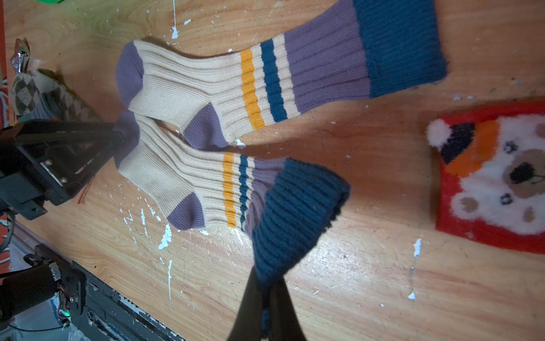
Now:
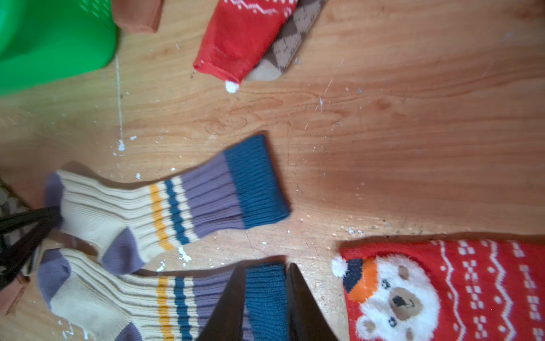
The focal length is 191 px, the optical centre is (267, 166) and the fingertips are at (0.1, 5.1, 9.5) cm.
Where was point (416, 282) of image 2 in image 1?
out of view
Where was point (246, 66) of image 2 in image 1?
out of view
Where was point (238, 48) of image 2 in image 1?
out of view
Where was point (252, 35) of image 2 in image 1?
out of view
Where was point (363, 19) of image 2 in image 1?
out of view
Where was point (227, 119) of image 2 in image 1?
out of view
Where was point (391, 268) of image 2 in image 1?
[522, 127]
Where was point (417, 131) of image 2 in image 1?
out of view
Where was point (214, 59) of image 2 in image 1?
out of view
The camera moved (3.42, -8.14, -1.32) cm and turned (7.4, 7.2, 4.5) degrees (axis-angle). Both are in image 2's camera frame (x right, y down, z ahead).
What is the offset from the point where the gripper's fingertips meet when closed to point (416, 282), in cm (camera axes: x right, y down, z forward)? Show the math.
In image 1: out of view, so can't triangulate
Depth by eye ≈ 13.0 cm
Right of the camera ≈ 10.2 cm
Down from the camera ≈ 7.3 cm
Offset = (right, down, depth) − fingertips = (10.2, 7.3, 13.0) − (0.1, 5.1, 9.5) = (10.1, 2.2, 3.5) cm
Between the fingers? no
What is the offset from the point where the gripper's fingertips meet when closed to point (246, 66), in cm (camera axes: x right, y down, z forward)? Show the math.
In image 1: out of view, so can't triangulate
Depth by eye ≈ 15.5 cm
Right of the camera ≈ -1.7 cm
Down from the camera ≈ -7.6 cm
Offset = (right, down, depth) − fingertips = (-1.7, -7.6, 15.5) − (0.1, 5.1, 9.5) = (-1.8, -12.7, 6.0) cm
Between the fingers? no
